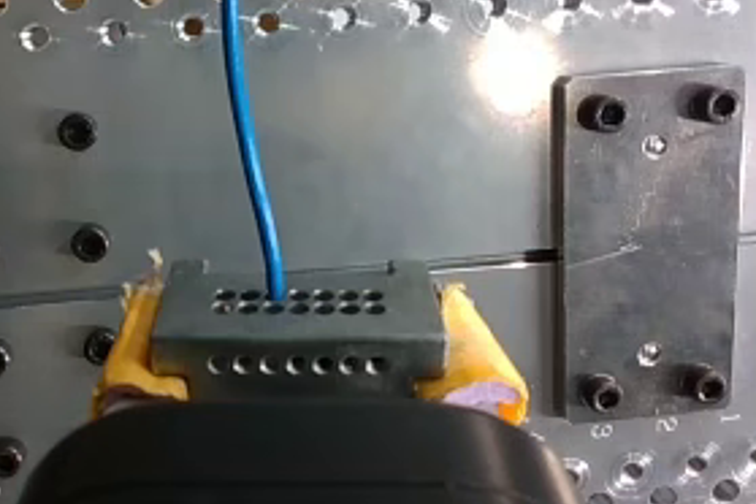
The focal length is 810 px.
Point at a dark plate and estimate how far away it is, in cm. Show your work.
Pixel: (648, 245)
Opposite edges: (648, 69), (648, 415)
Size in the image = 415 - 69 = 346 px
Actual size ≈ 10.0 cm
Distance = focal length × actual size / size in the image = 810 × 10.0 / 346 = 23.4 cm
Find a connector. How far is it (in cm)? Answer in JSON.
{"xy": [296, 326], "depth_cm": 11.1}
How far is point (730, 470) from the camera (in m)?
0.250
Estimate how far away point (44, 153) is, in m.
0.217
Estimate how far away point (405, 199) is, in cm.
22.6
